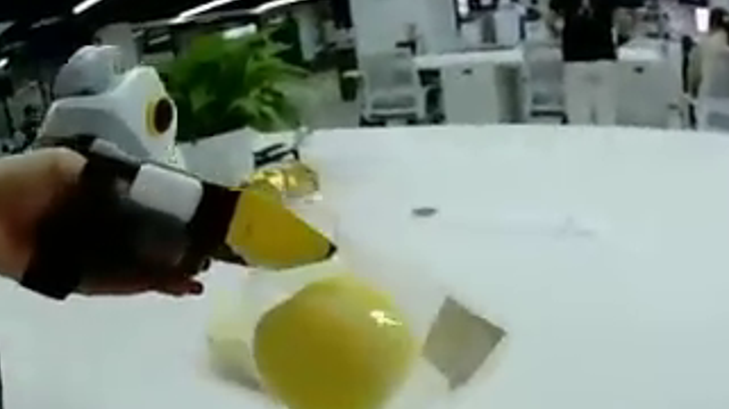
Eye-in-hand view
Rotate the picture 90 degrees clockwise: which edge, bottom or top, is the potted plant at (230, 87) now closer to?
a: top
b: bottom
a
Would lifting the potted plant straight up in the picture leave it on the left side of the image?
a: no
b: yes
b
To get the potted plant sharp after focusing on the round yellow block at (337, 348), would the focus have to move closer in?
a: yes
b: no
b
